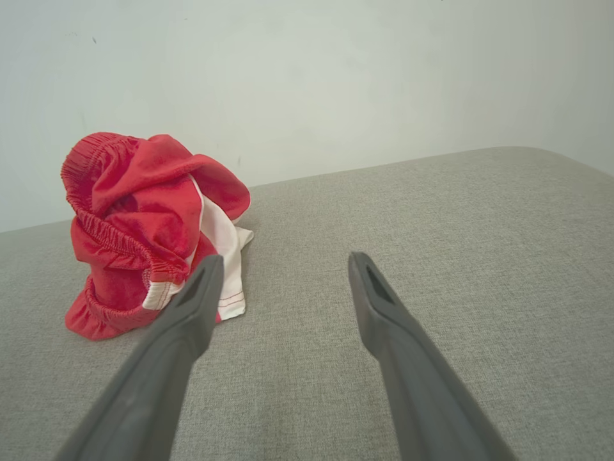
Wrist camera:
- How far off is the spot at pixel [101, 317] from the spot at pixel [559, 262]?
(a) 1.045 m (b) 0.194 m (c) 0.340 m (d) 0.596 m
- c
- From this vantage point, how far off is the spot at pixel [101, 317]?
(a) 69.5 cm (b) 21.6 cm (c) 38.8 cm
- b
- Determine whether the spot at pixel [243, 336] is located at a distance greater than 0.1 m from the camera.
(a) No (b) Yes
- b
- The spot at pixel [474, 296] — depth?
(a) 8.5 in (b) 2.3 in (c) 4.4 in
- a
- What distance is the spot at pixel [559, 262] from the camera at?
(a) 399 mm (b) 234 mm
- b
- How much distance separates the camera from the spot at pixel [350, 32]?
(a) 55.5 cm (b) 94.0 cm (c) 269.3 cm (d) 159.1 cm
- a
